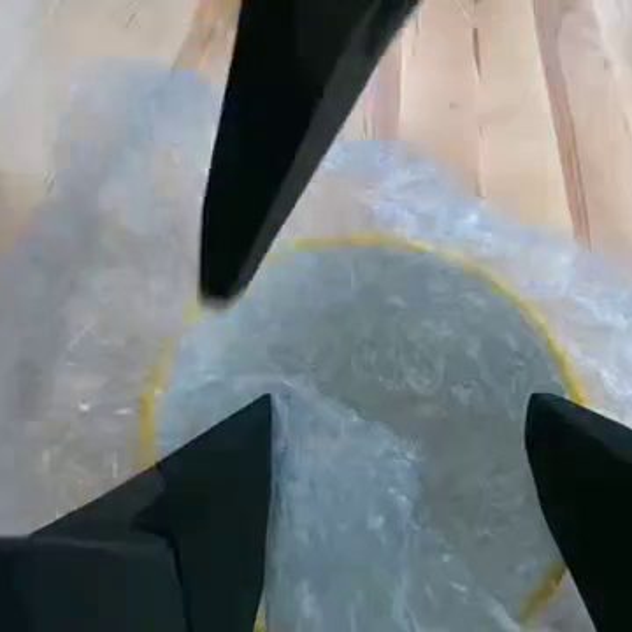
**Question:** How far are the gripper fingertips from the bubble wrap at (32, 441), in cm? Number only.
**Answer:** 14.4

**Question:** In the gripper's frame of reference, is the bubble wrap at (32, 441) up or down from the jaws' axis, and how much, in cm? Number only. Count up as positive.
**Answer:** -4.6

